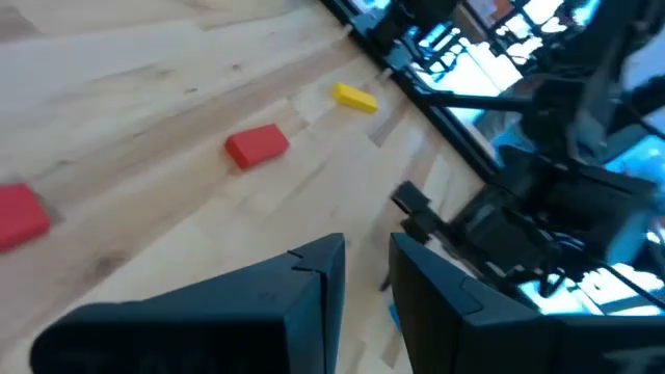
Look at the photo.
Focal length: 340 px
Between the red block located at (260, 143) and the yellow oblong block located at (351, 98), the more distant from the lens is the yellow oblong block.
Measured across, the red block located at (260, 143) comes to 3.4 centimeters.
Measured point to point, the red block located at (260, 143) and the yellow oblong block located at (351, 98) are 20.4 centimeters apart.
